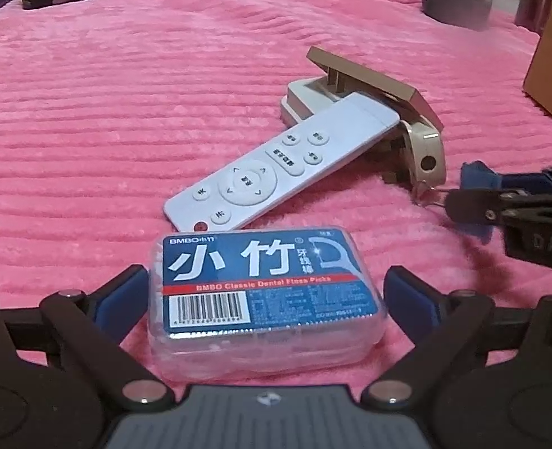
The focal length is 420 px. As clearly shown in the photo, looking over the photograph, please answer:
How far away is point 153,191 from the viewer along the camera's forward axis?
225 mm

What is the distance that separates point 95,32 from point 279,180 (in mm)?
335

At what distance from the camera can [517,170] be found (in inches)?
10.79

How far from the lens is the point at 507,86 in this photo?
0.391m

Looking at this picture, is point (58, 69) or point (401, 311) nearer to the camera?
point (401, 311)

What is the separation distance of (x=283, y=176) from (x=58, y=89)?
21.9 centimetres

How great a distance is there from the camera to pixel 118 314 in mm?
114

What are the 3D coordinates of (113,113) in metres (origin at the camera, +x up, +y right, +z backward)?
(0.077, -0.117, -0.279)

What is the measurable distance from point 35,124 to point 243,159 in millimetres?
162

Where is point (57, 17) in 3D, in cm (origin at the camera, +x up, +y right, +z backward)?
(25.9, -28.5, -44.1)

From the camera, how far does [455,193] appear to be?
0.197 metres

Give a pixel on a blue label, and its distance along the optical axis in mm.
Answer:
[264, 295], 139 mm

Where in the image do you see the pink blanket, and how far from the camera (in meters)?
(26, 149), 0.239 meters

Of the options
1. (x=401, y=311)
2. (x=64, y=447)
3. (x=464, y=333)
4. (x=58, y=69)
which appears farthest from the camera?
(x=58, y=69)

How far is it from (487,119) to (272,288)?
0.927 ft

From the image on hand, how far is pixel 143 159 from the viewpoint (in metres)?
0.246

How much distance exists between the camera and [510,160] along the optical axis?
28.2 cm

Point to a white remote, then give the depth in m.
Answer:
(279, 165), 0.223 m

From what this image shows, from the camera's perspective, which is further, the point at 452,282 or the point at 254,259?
the point at 452,282

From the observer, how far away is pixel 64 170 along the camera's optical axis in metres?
0.228
